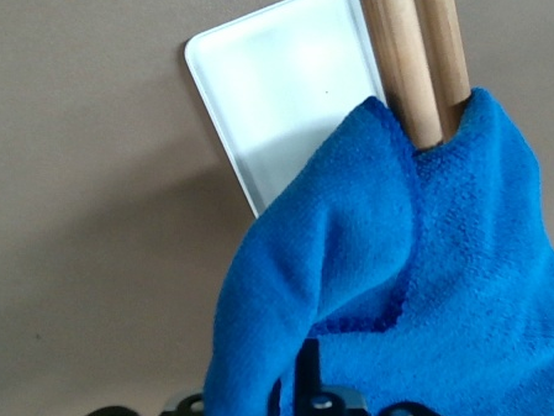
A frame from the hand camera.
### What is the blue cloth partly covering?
The blue cloth is partly covering the white tray and the ends of the wooden rods.

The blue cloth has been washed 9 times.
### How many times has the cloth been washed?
The cloth has been washed 9 times.

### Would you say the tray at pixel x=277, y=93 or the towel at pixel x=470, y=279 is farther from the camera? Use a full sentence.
Measured from the camera, the farther of the tray at pixel x=277, y=93 and the towel at pixel x=470, y=279 is the tray.

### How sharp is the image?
Slightly soft and grainy

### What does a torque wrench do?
A torque wrench tightens a fastener to a chosen torque.

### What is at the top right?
Two light wooden rods

